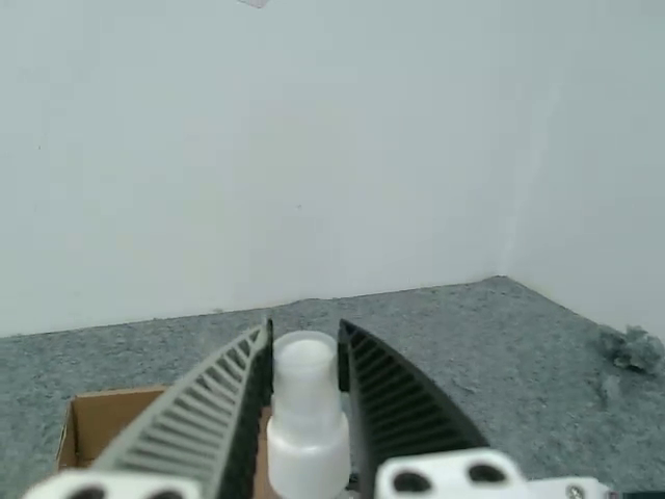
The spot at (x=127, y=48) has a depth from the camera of 18.6 in.
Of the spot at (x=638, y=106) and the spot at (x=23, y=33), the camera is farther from the spot at (x=638, y=106).
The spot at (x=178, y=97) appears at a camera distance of 20.0 in.
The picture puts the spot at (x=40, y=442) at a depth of 15.9 in.
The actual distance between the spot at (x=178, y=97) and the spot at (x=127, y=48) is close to 2.5 in.
